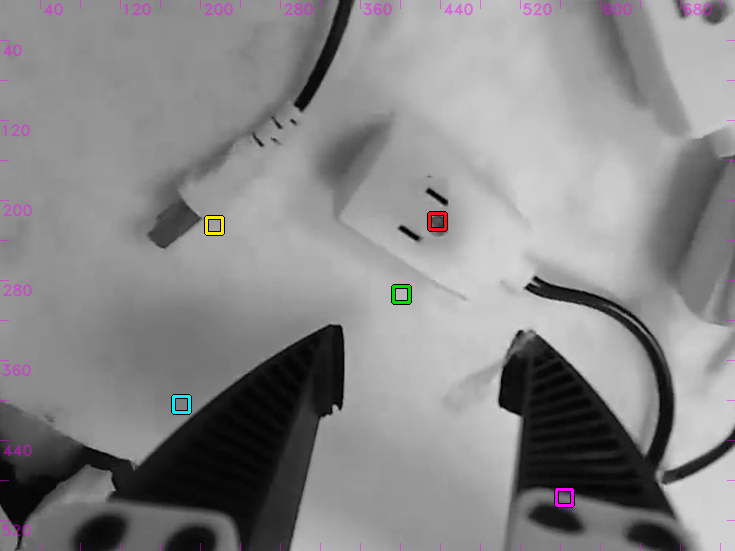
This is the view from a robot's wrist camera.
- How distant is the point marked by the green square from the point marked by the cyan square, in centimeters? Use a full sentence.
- The point marked by the green square lies at a distance from the point marked by the cyan square of about 8.8 cm.
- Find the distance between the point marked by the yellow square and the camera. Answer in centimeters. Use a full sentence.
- Seen from the camera, the point marked by the yellow square lies at a depth of 17.0 cm.
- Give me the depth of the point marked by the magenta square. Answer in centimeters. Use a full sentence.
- Looking through the camera, the point marked by the magenta square is about 7.9 cm away.
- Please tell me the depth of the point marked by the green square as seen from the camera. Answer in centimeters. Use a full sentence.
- The depth at the point marked by the green square is 17.5 cm.
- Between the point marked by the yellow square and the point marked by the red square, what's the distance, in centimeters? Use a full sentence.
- The real-world distance between the point marked by the yellow square and the point marked by the red square is approximately 6.9 cm.
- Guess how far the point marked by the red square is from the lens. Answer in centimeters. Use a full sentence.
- The z-distance from the camera to the point marked by the red square is 14.6 cm.
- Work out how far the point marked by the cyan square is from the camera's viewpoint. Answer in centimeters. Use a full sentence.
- Looking through the camera, the point marked by the cyan square is about 19.6 cm away.
